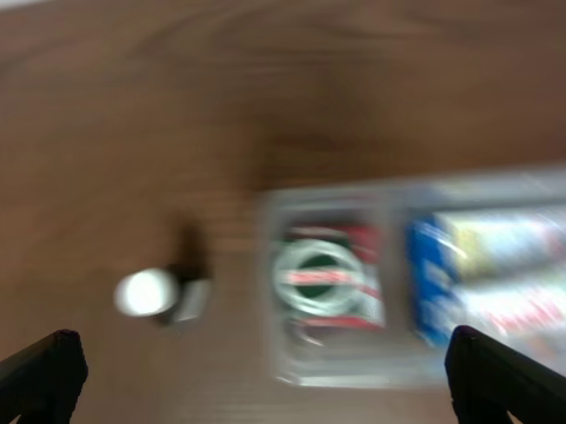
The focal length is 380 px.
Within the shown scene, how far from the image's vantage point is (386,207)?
370 millimetres

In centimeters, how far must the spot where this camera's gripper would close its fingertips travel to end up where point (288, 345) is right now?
26.9

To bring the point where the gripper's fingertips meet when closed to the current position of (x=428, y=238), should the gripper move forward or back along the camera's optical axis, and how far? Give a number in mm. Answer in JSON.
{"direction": "forward", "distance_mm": 239}

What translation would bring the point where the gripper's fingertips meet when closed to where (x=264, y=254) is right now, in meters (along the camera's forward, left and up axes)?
(0.274, 0.011, -0.008)

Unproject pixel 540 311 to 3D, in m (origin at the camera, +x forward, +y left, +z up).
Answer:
(0.287, -0.185, -0.072)

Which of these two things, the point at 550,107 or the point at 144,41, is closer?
the point at 550,107

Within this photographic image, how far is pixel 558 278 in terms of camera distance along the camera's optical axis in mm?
303

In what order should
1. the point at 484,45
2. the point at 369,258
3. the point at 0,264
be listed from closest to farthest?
the point at 369,258 → the point at 0,264 → the point at 484,45

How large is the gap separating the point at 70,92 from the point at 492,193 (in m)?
0.455

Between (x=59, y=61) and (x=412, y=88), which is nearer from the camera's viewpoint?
(x=412, y=88)

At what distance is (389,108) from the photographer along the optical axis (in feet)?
1.304

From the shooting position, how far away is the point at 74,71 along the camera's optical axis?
0.425 m

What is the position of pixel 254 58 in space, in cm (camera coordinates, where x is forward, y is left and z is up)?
(41.7, 3.2, 16.8)

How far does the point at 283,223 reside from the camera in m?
0.375

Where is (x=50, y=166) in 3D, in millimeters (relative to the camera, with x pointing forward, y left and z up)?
(400, 255, 50)

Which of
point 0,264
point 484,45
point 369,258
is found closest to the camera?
point 369,258

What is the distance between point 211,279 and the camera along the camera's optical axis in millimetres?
366

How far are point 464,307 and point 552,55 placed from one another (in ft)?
0.920

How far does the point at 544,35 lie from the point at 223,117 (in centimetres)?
33.9

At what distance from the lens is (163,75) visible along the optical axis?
41.8 cm

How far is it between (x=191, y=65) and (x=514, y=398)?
424 mm

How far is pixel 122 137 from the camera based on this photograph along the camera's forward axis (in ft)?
1.324

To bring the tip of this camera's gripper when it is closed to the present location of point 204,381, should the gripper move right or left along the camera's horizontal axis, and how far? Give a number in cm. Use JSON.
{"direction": "left", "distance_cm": 6.4}

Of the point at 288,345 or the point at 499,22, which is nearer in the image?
the point at 288,345

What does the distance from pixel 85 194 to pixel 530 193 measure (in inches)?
17.21

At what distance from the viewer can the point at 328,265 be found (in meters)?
0.296

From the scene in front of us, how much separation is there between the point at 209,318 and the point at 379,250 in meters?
0.171
